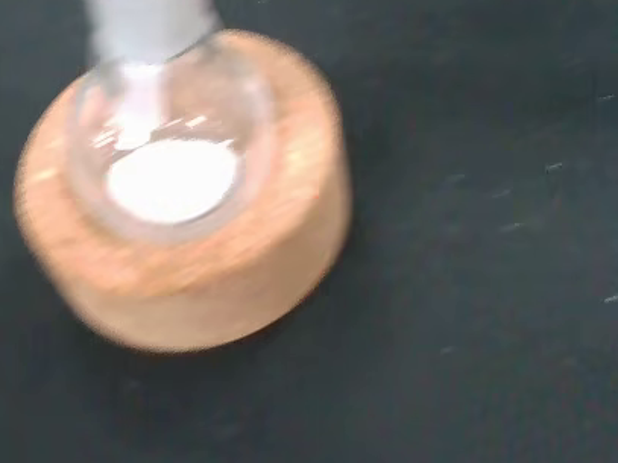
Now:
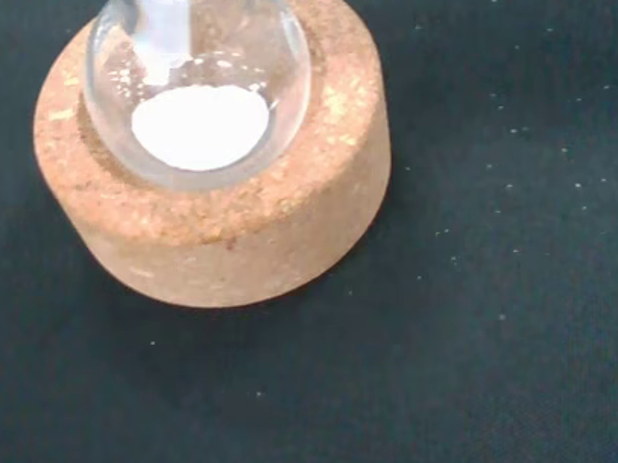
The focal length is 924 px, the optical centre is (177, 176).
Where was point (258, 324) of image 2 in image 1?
[231, 365]
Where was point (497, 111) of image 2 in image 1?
[447, 159]
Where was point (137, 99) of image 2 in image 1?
[115, 159]
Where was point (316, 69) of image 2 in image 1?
[277, 127]
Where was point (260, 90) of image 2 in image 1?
[228, 145]
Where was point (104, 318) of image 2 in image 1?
[87, 363]
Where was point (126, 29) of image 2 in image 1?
[105, 99]
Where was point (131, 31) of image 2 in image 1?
[109, 100]
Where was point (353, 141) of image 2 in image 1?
[311, 193]
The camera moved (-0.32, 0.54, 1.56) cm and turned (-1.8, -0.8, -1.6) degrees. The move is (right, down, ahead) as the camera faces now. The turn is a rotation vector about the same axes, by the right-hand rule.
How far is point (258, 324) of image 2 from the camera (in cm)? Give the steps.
Same point in image 1: (231, 365)
Lens distortion: small
With the camera's turn undone = (231, 365) rotated by (1.8, 0.8, 1.6) degrees = (239, 337)
Parallax in x = 239 - 258 = -19 px
Pixels from centre = 239 - 177 = 62 px
Depth = (focal length * move right - pixels from centre * move ahead) / parallax = (924 * (-0.32) - 62 * 1.56) / (-19) = (-295.68 - 96.72) / (-19) = -392.4 / (-19) = 20.7 cm
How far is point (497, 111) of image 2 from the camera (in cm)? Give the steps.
Same point in image 1: (447, 159)
Lens distortion: small
With the camera's turn undone = (447, 159) rotated by (1.8, 0.8, 1.6) degrees = (462, 138)
Parallax in x = 462 - 497 = -35 px
Pixels from centre = 462 - 177 = 285 px
Depth = (focal length * move right - pixels from centre * move ahead) / parallax = (924 * (-0.32) - 285 * 1.56) / (-35) = (-295.68 - 444.6) / (-35) = -740.28 / (-35) = 21.2 cm
